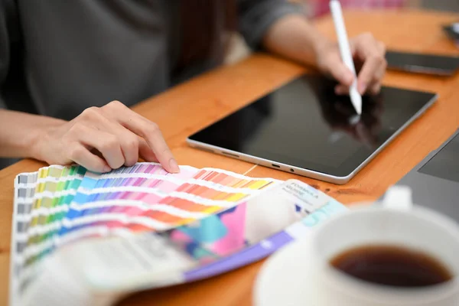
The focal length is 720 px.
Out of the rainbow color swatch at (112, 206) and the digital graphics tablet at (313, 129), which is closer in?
the rainbow color swatch
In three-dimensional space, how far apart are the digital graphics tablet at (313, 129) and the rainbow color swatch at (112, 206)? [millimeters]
263 millimeters
